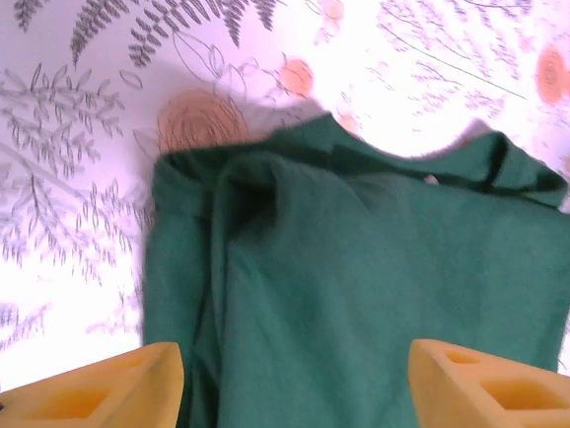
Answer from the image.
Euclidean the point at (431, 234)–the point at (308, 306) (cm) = 10.4
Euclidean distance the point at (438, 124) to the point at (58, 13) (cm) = 20.7
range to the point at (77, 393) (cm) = 7.1
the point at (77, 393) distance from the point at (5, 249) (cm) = 9.2
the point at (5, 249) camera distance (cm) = 13.7
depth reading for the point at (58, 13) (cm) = 14.1
